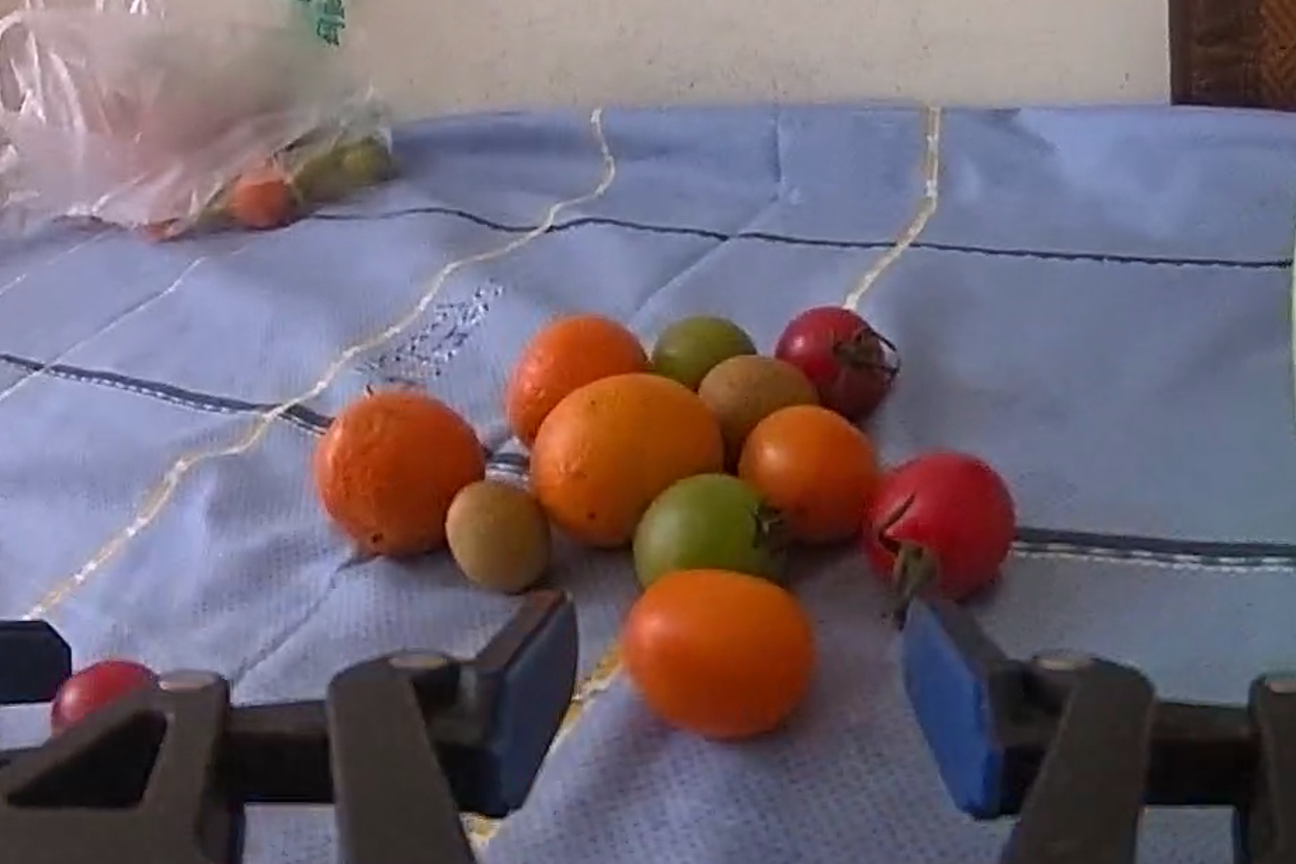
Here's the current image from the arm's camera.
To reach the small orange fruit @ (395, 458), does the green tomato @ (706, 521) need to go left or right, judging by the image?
left
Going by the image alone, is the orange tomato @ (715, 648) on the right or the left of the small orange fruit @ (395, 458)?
right
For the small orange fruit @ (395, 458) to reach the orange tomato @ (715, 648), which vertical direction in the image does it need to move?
down
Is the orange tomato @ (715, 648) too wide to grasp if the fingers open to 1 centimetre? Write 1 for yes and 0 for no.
1
